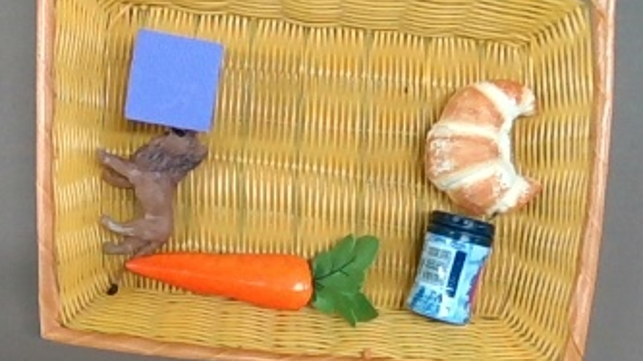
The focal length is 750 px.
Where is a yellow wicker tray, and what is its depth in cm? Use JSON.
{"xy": [346, 47], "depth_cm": 56.5}
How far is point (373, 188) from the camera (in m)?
0.579
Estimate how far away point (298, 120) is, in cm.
57.3
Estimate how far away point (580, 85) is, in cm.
52.4
